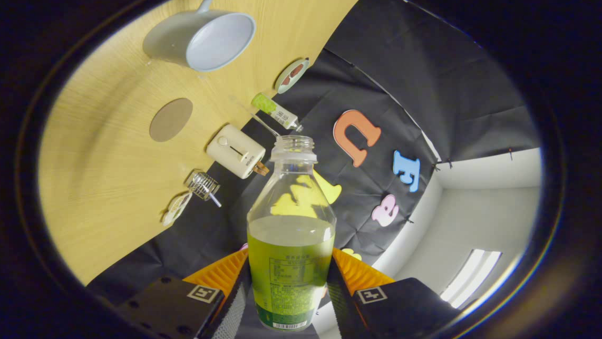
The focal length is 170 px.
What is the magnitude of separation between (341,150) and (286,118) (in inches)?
18.56

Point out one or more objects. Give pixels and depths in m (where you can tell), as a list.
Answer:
- wire whisk (204, 186)
- black cloth wall (424, 81)
- clear plastic bottle (290, 234)
- round brown coaster (171, 119): 0.261 m
- green-capped tube (275, 110): 0.562 m
- small dish (291, 75)

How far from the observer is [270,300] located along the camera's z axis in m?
0.084

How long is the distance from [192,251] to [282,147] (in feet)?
3.271

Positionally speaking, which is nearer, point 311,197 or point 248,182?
point 311,197

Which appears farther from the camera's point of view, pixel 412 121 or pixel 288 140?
pixel 412 121

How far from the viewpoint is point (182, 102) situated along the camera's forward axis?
0.255 metres

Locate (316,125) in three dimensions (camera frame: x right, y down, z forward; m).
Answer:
(0.086, -0.275, 0.900)

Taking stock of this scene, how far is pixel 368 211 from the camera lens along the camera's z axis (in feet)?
3.387

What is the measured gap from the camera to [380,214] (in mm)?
1066

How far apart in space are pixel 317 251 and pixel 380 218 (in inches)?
46.38

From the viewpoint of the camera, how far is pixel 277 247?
0.086m

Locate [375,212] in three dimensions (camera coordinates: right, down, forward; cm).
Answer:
(51.5, 32.6, 105.0)

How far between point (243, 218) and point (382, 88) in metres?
1.353

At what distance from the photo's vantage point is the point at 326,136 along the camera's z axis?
3.020 feet

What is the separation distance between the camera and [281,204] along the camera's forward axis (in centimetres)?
9.9

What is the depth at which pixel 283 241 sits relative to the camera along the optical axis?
87mm
